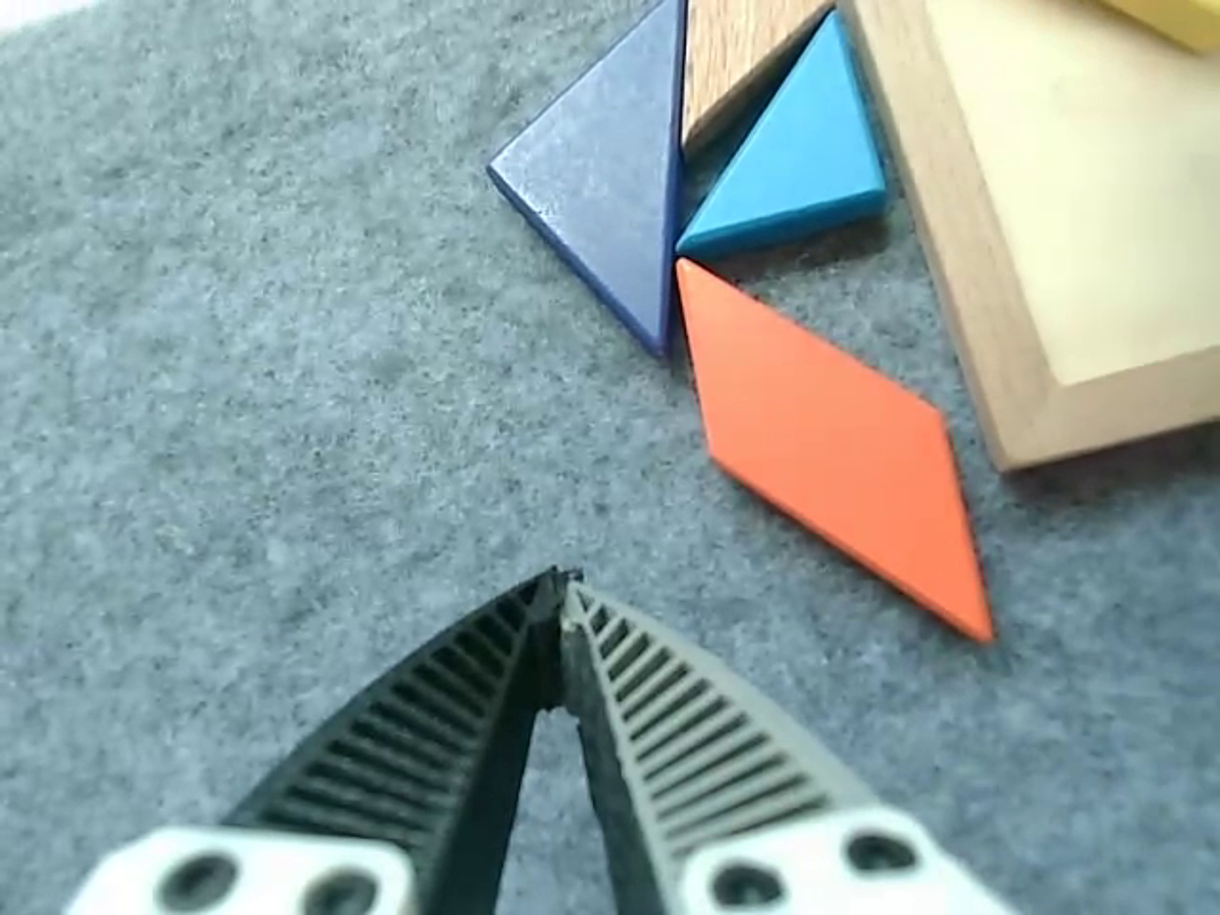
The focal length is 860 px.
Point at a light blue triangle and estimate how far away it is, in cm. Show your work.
Position in the image: (790, 162)
Opposite edges: (751, 129), (880, 215)
Size in pixels = sqrt((880 - 751)**2 + (215 - 129)**2) = 155 px
Actual size ~ 2.5 cm
Distance = focal length * actual size / size in pixels = 860 * 2.5 / 155 = 13.9 cm
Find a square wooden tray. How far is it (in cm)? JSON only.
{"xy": [967, 248], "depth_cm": 13.3}
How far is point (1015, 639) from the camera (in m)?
0.130
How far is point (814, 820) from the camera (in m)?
0.077
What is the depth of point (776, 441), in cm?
13.3
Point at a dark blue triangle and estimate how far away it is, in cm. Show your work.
Position in the image: (605, 170)
Opposite edges: (488, 173), (681, 179)
Size in pixels = sqrt((681 - 488)**2 + (179 - 173)**2) = 193 px
Actual size ~ 3.4 cm
Distance = focal length * actual size / size in pixels = 860 * 3.4 / 193 = 15.2 cm
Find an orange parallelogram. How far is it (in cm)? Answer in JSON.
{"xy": [830, 443], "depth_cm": 13.1}
